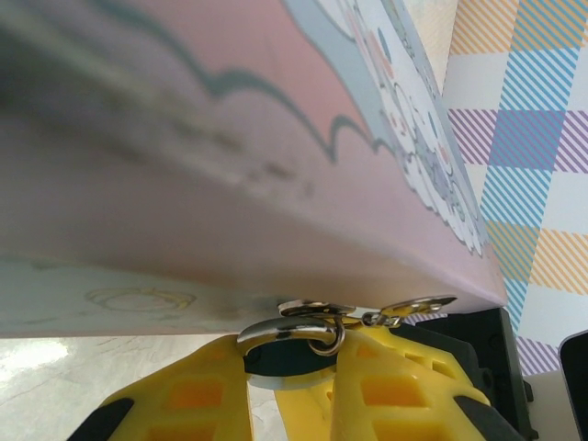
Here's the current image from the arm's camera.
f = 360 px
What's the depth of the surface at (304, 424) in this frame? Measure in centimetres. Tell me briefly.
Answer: Approximately 11.0 cm.
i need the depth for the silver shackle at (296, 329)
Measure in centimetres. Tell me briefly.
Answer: It's about 7.6 cm away.
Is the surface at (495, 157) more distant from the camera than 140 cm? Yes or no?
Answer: No
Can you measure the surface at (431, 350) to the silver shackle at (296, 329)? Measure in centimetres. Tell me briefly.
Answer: It's about 7.3 cm.
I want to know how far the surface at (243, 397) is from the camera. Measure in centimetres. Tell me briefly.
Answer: Approximately 6.4 cm.
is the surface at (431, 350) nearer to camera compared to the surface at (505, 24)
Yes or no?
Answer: Yes
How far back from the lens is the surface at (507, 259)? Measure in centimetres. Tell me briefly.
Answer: 57.6 cm, roughly.
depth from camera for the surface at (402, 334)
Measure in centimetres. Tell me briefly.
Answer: It's about 12.6 cm away.
